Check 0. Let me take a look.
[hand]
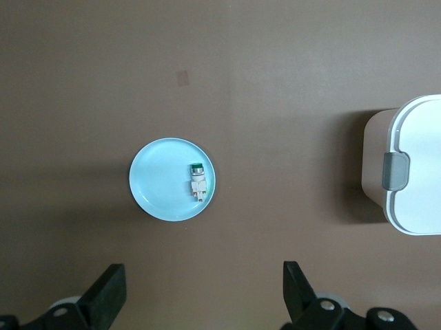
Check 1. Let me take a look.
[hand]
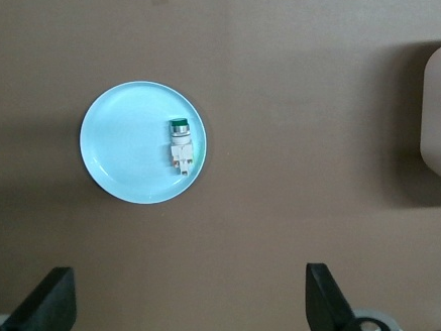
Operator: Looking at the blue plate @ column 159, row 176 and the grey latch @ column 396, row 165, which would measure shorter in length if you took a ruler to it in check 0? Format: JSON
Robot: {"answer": "grey latch"}
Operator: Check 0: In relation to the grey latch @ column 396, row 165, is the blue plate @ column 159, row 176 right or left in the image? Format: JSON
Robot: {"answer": "left"}
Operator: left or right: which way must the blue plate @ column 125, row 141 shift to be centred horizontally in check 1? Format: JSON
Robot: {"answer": "right"}
